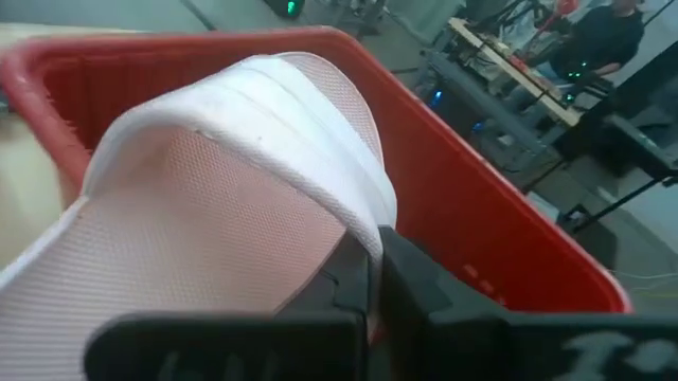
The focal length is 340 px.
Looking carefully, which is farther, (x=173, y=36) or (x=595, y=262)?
(x=595, y=262)

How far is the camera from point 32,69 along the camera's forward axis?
0.858 ft

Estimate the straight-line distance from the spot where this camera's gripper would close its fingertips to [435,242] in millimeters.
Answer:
500

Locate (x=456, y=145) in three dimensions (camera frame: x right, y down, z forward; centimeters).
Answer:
(17.2, -6.5, 50.2)

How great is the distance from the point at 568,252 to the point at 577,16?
326.5cm

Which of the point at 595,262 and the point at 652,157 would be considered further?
the point at 652,157

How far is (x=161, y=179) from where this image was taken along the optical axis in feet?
0.435

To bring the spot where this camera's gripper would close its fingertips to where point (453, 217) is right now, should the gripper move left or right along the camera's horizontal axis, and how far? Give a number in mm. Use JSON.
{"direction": "right", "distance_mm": 172}

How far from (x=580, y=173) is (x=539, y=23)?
168.9 centimetres

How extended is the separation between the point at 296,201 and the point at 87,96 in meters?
0.292

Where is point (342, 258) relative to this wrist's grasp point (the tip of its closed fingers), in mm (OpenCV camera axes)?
(-9, -2, -27)

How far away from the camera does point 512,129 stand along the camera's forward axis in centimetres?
279.7

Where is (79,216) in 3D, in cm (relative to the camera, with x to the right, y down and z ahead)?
(-8.8, 0.9, 11.7)

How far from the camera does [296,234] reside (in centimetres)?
15.1

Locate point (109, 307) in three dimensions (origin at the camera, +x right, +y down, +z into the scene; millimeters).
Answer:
(-81, 42, 121)

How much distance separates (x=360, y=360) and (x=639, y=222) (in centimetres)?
492.2

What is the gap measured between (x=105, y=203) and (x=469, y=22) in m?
3.567

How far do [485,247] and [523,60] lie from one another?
122.55 inches

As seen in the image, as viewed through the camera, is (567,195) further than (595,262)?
Yes

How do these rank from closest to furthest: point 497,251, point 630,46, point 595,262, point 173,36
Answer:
1. point 173,36
2. point 595,262
3. point 497,251
4. point 630,46

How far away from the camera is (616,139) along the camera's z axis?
8.633ft

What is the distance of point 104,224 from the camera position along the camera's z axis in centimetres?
12.1

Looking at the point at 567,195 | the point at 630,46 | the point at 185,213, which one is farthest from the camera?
the point at 567,195

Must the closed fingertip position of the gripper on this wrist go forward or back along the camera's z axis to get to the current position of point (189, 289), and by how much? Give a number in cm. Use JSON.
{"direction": "forward", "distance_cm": 2.7}

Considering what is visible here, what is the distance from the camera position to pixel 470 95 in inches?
109.61

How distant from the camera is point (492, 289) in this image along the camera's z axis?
537 mm

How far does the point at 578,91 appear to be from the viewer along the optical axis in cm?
293.6
